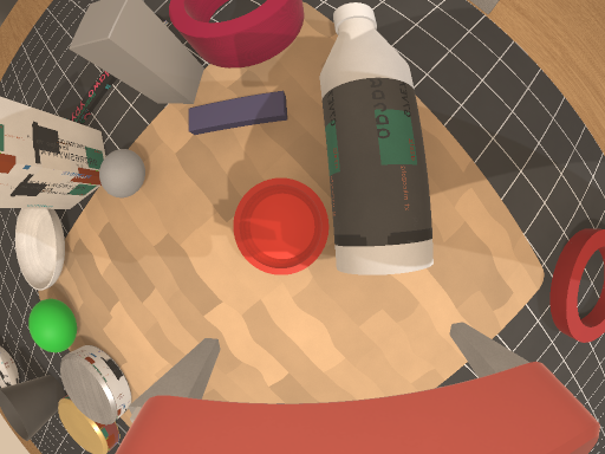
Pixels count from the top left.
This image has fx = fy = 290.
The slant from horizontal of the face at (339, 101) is 43 deg.
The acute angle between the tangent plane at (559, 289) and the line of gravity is 0 deg.
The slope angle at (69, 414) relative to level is 0 deg.
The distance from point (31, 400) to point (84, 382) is 0.12 metres.
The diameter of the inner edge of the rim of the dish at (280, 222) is 0.06 metres.
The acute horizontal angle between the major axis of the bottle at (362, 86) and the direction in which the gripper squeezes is 88 deg.
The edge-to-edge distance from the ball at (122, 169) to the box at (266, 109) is 0.05 metres.
